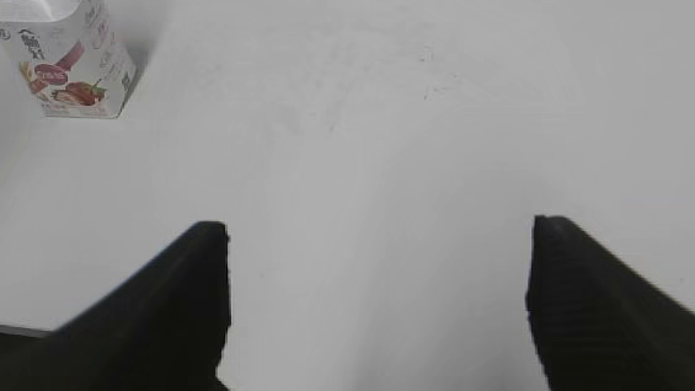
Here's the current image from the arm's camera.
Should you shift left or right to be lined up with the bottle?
Left.
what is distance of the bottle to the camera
14.7 inches.
